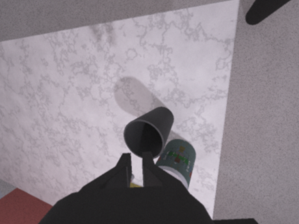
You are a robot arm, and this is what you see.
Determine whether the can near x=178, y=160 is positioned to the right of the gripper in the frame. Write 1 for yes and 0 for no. 1
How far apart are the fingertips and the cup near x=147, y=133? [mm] Around 189 millimetres to the cup near x=147, y=133.
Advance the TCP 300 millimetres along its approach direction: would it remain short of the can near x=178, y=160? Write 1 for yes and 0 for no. 0
